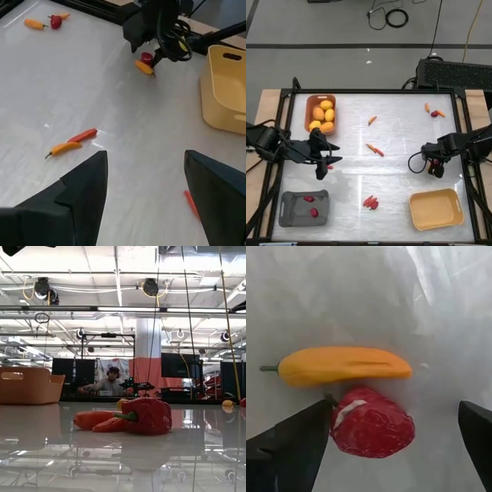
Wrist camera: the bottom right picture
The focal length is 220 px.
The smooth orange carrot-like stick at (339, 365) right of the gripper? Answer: no
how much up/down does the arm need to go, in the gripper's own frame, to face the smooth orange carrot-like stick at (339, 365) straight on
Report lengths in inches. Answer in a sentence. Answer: In the eye-in-hand camera, the up/down gap between the gripper's aim and the smooth orange carrot-like stick at (339, 365) is 1.0 inches up.
